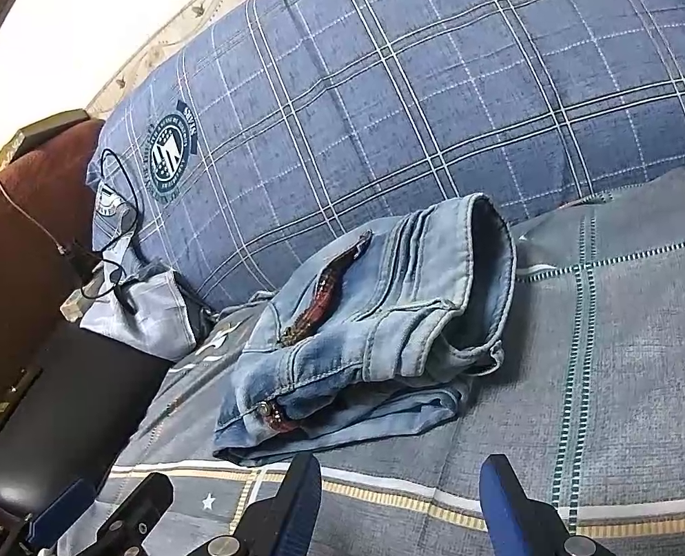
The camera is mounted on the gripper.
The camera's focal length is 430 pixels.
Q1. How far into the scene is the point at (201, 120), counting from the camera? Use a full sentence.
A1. From the lens, the point at (201, 120) is about 621 mm away.

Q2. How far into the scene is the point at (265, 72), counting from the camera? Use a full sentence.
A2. From the lens, the point at (265, 72) is about 556 mm away.

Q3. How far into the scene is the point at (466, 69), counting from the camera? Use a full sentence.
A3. From the lens, the point at (466, 69) is about 448 mm away.

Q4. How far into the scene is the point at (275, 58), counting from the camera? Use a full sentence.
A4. From the lens, the point at (275, 58) is about 545 mm away.

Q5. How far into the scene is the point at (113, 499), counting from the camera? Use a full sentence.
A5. From the lens, the point at (113, 499) is about 408 mm away.

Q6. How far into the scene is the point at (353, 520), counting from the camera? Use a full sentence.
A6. From the lens, the point at (353, 520) is about 230 mm away.

